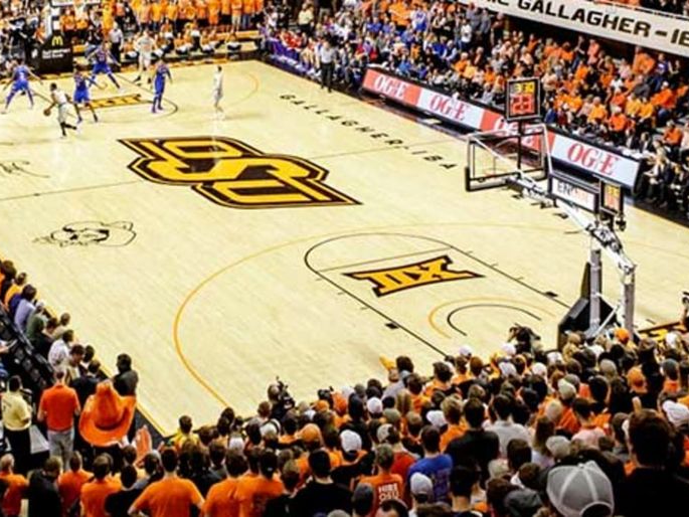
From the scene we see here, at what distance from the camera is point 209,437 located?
470 inches

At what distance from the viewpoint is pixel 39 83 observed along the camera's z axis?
37.3 metres

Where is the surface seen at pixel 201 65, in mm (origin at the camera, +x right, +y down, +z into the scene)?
(-4060, -5482, 40139)

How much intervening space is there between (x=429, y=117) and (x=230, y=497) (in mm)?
23983

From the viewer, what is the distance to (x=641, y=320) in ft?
66.8

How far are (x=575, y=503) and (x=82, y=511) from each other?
4974mm

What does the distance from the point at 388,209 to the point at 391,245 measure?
221 cm

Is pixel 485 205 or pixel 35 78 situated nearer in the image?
pixel 485 205

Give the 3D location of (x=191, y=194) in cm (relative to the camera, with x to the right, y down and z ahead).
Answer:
(-291, -122, 2687)

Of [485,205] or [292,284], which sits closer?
[292,284]

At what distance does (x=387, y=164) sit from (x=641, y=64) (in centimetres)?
588

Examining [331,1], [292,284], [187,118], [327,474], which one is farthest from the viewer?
[331,1]

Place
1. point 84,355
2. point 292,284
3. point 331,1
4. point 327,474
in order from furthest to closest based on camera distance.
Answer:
point 331,1 → point 292,284 → point 84,355 → point 327,474

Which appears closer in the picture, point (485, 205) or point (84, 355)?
point (84, 355)

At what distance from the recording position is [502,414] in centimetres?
1110

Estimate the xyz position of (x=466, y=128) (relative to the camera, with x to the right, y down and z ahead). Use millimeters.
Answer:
(2702, -2900, 31757)

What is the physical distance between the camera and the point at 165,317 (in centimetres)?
2040

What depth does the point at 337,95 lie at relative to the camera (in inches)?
1422

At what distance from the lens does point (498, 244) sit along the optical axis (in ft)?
77.9

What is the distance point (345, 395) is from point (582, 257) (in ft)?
32.8

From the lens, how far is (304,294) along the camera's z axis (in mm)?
21362

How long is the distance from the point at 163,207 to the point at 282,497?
16729mm

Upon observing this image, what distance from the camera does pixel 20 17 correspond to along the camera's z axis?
129ft
